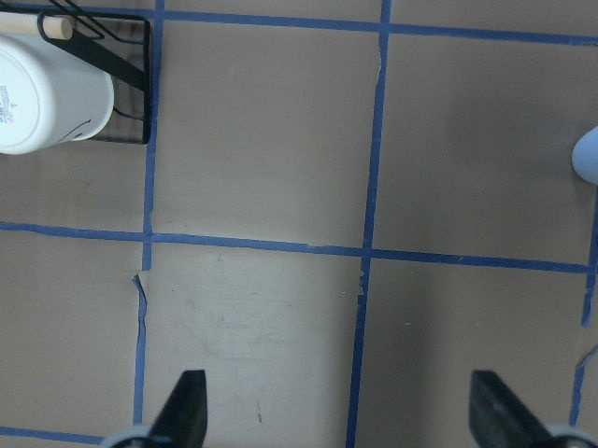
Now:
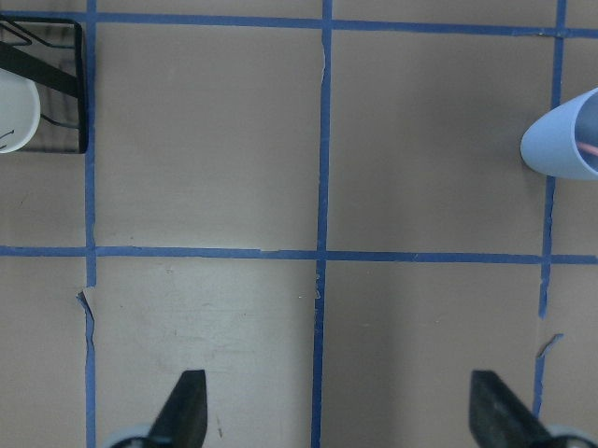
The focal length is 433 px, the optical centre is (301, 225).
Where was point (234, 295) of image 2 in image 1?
[280, 286]
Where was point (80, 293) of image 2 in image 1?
[136, 276]
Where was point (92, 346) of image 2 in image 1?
[143, 327]
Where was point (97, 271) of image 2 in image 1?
[152, 256]
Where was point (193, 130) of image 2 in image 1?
[250, 126]
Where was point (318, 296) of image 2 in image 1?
[361, 292]
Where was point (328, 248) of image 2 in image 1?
[373, 246]
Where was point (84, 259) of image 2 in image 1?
[141, 244]
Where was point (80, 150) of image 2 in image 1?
[143, 141]
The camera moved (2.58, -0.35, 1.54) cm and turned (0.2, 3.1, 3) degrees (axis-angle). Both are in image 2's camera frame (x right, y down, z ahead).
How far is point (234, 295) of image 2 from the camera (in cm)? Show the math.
Same point in image 1: (280, 286)
Lens distortion: small
Corrected for the turn = (280, 286) rotated by (-0.2, -3.1, -3) degrees = (260, 289)
Shift in x = 260 − 234 = 26 px
Pixels from centre = 260 − 301 = -41 px
Depth = (focal length × move right − pixels from centre × move ahead) ÷ shift = (433 × 2.58 − (-41) × 1.54) ÷ 26 = (1117.14 − (-63.14)) ÷ 26 = 1180.28 ÷ 26 = 45.4 cm
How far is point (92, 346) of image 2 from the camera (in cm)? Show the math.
Same point in image 1: (143, 327)
Lens distortion: small
Corrected for the turn = (143, 327) rotated by (-0.2, -3.1, -3) degrees = (122, 340)
Shift in x = 122 − 92 = 30 px
Pixels from centre = 122 − 301 = -179 px
Depth = (focal length × move right − pixels from centre × move ahead) ÷ shift = (433 × 2.58 − (-179) × 1.54) ÷ 30 = (1117.14 − (-275.66)) ÷ 30 = 1392.8 ÷ 30 = 46.4 cm
